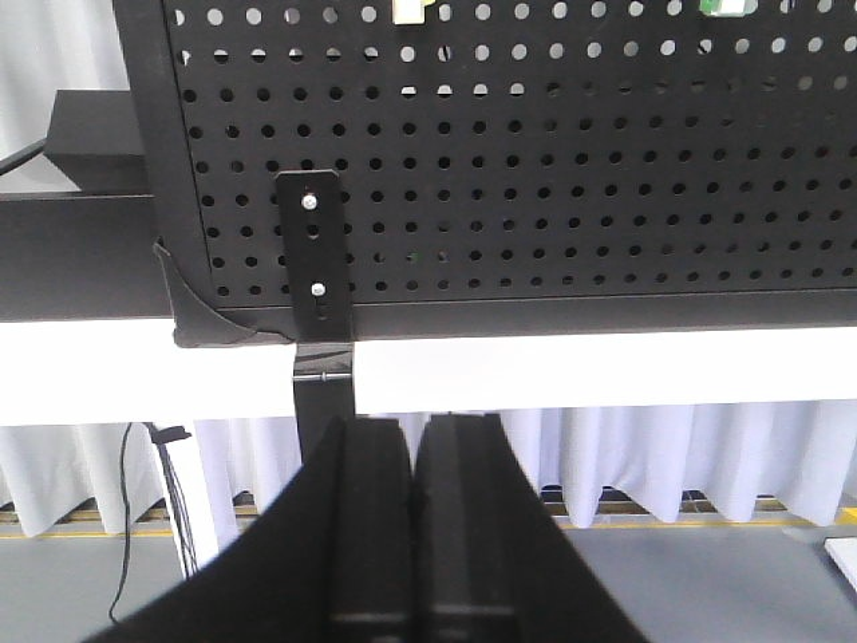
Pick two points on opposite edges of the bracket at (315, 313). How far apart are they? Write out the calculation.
Real size ≈ 2.8 cm
Endpoints: (295, 315), (350, 310)
Apparent size = √((350 − 295)² + (315 − 310)²) = 55 px
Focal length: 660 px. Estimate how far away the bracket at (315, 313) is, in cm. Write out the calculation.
Depth = focal length × real size / apparent size = 660 × 2.8 / 55 = 33.6 cm
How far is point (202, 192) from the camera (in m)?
0.318
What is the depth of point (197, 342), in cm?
35.6
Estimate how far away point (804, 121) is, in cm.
31.7
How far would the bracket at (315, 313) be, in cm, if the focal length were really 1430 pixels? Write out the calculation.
Depth = focal length × real size / apparent size = 1430 × 2.8 / 55 = 72.8 cm
